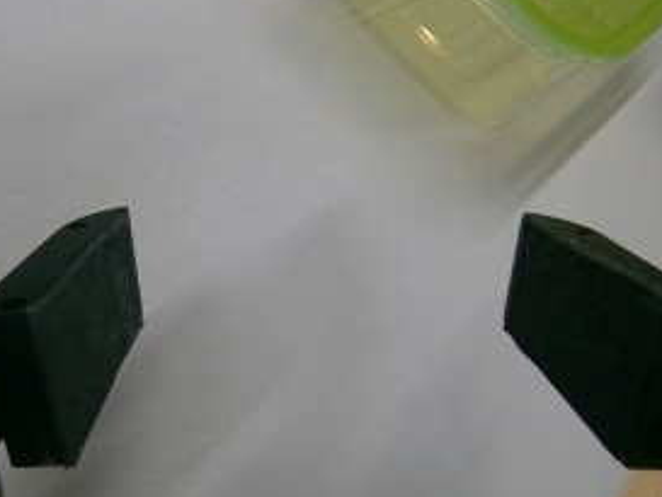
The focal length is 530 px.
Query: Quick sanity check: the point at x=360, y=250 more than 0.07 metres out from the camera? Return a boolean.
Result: True
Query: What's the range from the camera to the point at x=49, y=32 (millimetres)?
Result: 148 millimetres
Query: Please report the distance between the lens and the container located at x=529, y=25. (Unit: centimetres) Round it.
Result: 15 centimetres
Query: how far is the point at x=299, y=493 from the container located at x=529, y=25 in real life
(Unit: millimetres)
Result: 137 millimetres
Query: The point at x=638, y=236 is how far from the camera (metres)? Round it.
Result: 0.21 metres
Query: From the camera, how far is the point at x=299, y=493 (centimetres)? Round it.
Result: 12 centimetres
